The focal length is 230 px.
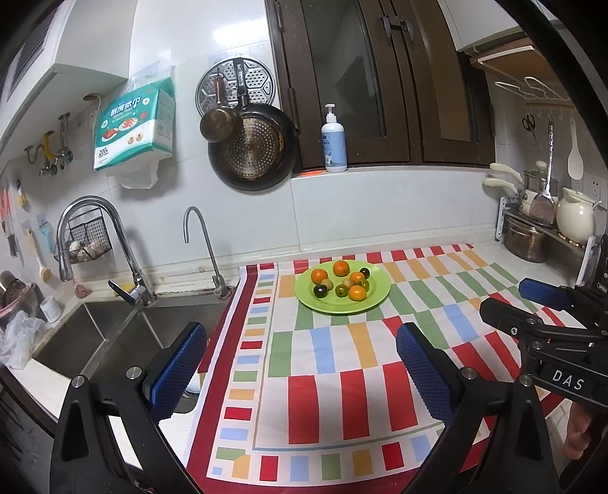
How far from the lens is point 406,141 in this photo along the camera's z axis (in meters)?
0.585

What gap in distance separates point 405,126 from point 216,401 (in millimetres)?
803

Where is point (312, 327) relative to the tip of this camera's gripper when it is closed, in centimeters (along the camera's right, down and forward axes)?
(2.1, 9.7, 29.8)

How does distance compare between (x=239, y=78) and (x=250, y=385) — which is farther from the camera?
(x=239, y=78)

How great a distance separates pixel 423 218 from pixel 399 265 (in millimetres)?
175

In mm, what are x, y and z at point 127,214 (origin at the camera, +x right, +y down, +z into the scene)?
(-559, -141, 587)

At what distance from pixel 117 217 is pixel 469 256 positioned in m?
1.021

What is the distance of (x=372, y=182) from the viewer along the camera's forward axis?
0.577m

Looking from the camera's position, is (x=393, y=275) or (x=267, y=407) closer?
(x=267, y=407)

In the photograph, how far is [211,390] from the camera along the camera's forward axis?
1.023ft

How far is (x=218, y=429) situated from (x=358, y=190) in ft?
1.978

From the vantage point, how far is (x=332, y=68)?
1.654ft

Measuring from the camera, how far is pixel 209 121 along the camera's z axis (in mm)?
415

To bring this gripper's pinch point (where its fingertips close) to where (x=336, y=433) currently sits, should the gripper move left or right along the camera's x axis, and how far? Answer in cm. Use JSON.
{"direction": "right", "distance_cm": 4.5}

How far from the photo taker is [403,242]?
24.99 inches

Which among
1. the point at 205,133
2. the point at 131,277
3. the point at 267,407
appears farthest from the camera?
the point at 131,277

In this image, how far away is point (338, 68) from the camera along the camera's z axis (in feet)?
1.651

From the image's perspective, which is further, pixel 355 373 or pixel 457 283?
pixel 457 283

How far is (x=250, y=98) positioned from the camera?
0.472m

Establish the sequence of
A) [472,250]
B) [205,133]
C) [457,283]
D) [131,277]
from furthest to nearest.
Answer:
1. [131,277]
2. [472,250]
3. [457,283]
4. [205,133]

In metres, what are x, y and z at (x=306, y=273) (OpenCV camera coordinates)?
(0.012, 0.037, 0.587)

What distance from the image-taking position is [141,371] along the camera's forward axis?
0.215ft

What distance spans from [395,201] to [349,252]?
197 mm

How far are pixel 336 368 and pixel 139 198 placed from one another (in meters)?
0.694

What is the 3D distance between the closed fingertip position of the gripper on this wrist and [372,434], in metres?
0.226

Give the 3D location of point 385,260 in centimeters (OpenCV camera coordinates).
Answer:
(23.6, 0.7, 62.3)

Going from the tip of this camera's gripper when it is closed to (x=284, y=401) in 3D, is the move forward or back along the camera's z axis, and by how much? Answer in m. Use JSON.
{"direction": "forward", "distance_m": 0.160}
